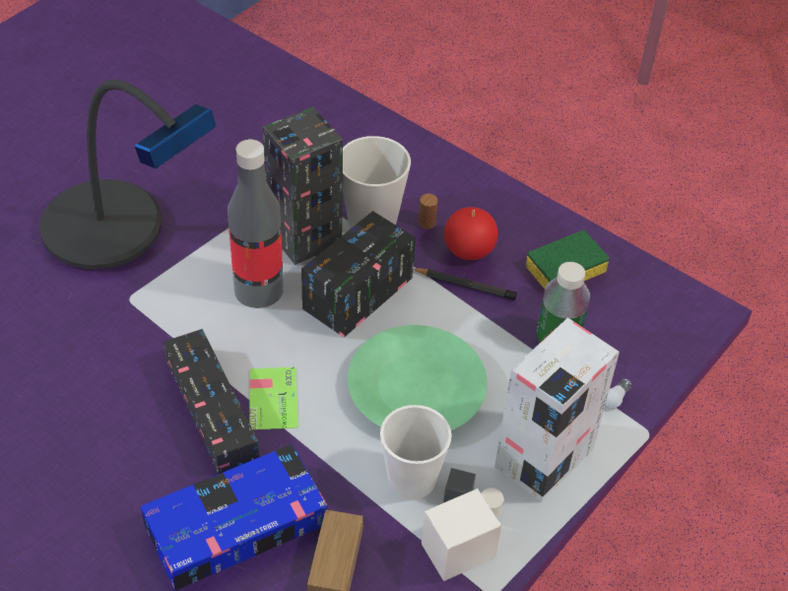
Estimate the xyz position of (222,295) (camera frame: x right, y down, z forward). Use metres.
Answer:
(-0.208, 0.001, 1.580)

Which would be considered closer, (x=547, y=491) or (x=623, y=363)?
(x=547, y=491)

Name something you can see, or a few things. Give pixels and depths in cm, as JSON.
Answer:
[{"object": "cup", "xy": [414, 443], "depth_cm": 141.2}, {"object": "pencil", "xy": [468, 283], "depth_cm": 159.5}]

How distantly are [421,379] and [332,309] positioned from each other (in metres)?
0.132

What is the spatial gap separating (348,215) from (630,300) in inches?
14.51

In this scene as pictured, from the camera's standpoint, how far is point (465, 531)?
130.1 cm

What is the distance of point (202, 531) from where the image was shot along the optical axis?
1322mm

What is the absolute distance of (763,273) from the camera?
8.498ft

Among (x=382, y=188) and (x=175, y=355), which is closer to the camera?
(x=175, y=355)

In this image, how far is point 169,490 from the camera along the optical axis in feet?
4.582

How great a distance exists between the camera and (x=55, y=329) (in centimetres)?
153.6

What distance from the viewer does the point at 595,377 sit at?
1304 mm

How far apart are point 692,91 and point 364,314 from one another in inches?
64.73

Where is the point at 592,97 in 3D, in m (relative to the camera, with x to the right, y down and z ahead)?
(0.446, -0.446, 2.928)

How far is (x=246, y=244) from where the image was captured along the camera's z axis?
4.877 ft

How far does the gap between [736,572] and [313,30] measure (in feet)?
5.238

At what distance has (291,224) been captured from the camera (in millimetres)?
1569

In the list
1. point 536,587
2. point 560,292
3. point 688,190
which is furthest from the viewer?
point 688,190
